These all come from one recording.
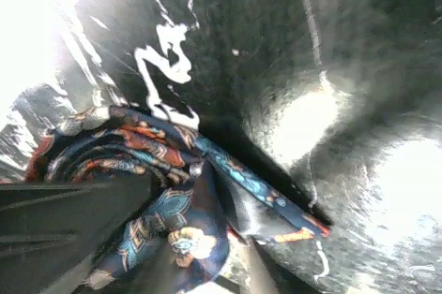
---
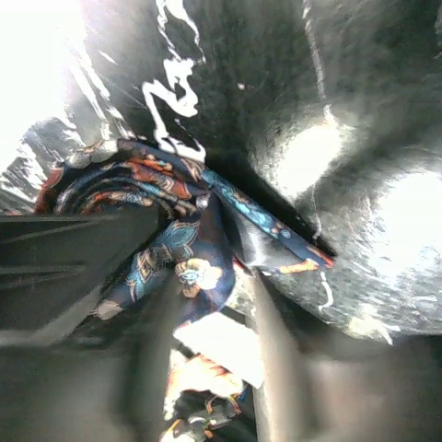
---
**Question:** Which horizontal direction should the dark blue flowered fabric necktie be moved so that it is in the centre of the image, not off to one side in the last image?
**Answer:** Right.

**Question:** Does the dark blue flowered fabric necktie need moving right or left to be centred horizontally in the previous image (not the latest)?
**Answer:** Right.

